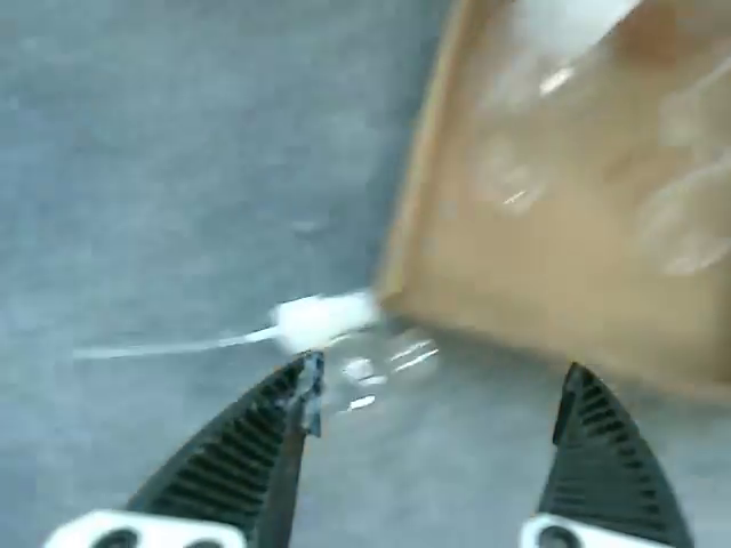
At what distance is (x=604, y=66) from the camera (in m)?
0.240

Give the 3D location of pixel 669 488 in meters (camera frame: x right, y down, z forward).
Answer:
(0.046, 0.034, 0.082)

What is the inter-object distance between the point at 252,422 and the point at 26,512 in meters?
0.205

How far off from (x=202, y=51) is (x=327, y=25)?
66mm

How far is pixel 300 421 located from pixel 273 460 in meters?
0.015

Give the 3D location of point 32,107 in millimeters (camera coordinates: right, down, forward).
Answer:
(-184, -89, 274)

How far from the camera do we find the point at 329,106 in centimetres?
25.3

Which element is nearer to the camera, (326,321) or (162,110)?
(326,321)

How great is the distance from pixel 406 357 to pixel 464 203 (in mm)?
74

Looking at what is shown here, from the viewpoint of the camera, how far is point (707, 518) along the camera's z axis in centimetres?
19.5

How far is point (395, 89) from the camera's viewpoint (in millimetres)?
251

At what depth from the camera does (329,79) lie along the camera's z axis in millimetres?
256

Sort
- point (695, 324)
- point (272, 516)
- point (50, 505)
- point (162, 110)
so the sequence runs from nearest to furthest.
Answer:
point (272, 516), point (695, 324), point (50, 505), point (162, 110)

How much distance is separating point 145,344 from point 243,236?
0.067 m

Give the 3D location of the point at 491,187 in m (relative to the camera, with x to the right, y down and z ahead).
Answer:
(0.051, -0.039, 0.233)

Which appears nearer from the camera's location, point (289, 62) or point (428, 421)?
point (428, 421)

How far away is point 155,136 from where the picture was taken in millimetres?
261

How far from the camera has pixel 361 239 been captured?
23.6 cm

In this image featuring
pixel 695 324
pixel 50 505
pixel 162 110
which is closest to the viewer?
pixel 695 324

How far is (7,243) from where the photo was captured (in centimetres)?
25.9

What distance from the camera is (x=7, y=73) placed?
28.1 centimetres

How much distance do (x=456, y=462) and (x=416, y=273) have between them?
81 millimetres

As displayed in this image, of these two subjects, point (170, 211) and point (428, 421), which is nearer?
point (428, 421)
